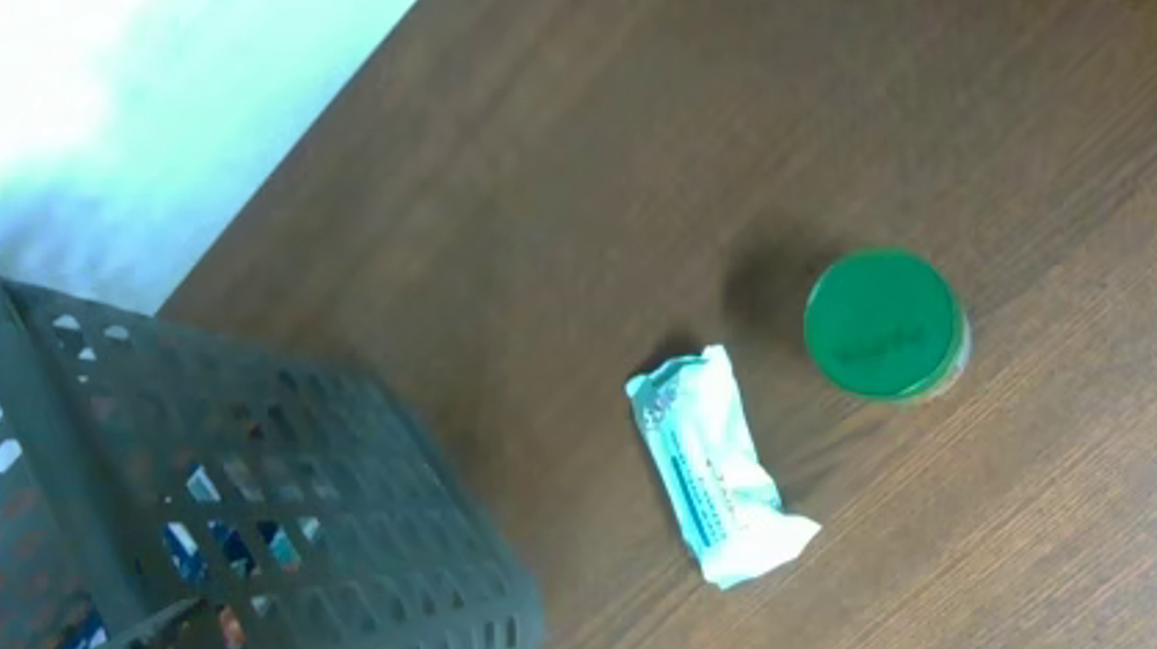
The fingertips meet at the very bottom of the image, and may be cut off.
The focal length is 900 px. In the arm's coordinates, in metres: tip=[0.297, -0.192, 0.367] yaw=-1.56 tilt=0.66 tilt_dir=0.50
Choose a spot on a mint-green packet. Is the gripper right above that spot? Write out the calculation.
Mint-green packet: pixel (744, 537)
Where the gripper would land: (965, 490)
Offset right in the picture ~ -0.104 m
Offset up in the picture ~ -0.024 m
Picture right, in the arm's axes = (cos(yaw), sin(yaw)) = (cos(-1.56), sin(-1.56)) = (0.011, -1.000)
Picture up, in the arm's axes = (-sin(yaw), cos(yaw)) = (1.000, 0.011)
Move = offset right * picture right + offset up * picture up = -0.104 * (0.011, -1.000) + (-0.024) * (1.000, 0.011) = (-0.025, 0.104) m
New position = tip + move = (0.297, -0.192) + (-0.025, 0.104) = (0.272, -0.088) m
Distance to move = sqrt((-0.025)**2 + 0.104**2) = 0.107 m
Lined up (within 0.02 m)? 0.107 >= 0.02, so no
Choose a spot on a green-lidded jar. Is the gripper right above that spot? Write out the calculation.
Green-lidded jar: pixel (885, 324)
Where the gripper would land: (965, 490)
Offset right in the picture ~ -0.025 m
Offset up in the picture ~ 0.074 m
Picture right, in the arm's axes = (cos(yaw), sin(yaw)) = (cos(-1.56), sin(-1.56)) = (0.011, -1.000)
Picture up, in the arm's axes = (-sin(yaw), cos(yaw)) = (1.000, 0.011)
Move = offset right * picture right + offset up * picture up = -0.025 * (0.011, -1.000) + 0.074 * (1.000, 0.011) = (0.074, 0.026) m
New position = tip + move = (0.297, -0.192) + (0.074, 0.026) = (0.371, -0.166) m
Distance to move = sqrt(0.074**2 + 0.026**2) = 0.078 m
Lined up (within 0.02 m)? 0.078 >= 0.02, so no
